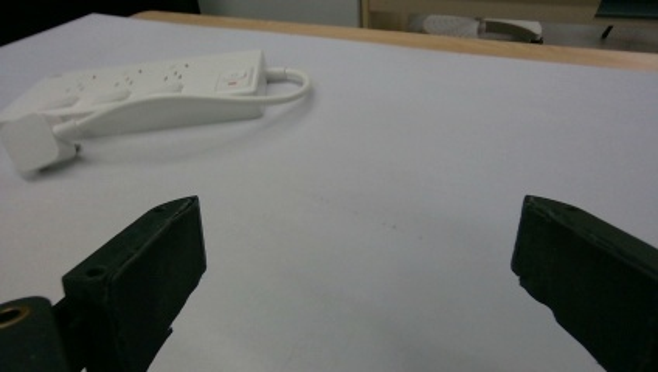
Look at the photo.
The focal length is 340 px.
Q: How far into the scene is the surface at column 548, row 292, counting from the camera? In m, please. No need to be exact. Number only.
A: 0.08
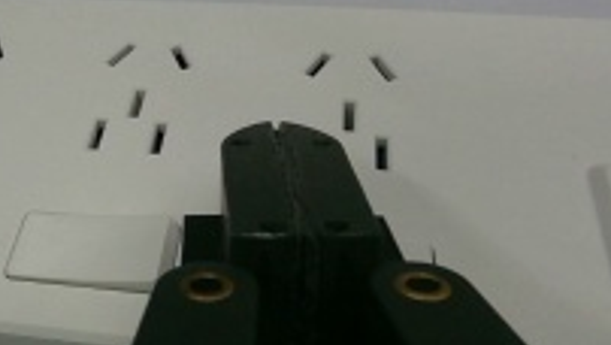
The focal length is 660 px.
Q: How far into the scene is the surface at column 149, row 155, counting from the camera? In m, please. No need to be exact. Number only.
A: 0.13
